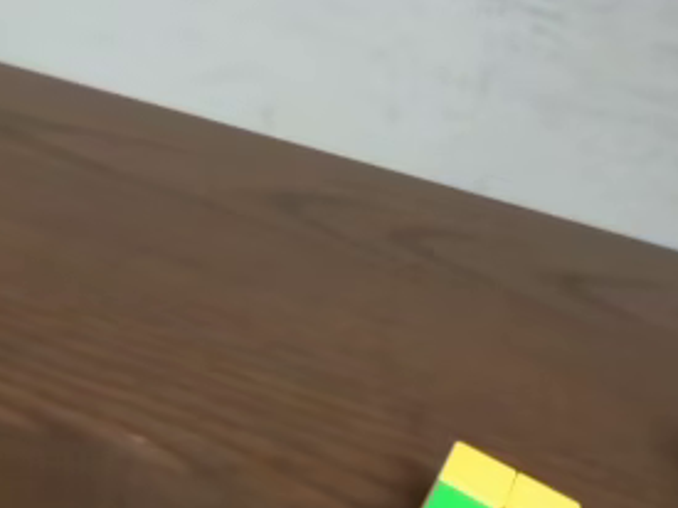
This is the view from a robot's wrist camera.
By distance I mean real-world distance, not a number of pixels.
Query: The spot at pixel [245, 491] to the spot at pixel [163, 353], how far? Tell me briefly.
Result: Best guess: 8.8 cm.
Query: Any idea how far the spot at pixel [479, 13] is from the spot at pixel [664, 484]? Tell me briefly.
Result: roughly 33.1 cm
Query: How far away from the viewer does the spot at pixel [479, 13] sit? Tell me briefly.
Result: 56.6 cm.
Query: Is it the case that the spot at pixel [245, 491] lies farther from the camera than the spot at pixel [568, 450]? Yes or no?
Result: no
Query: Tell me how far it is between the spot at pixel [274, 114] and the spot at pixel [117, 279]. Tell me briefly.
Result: It comes to 24.4 cm.
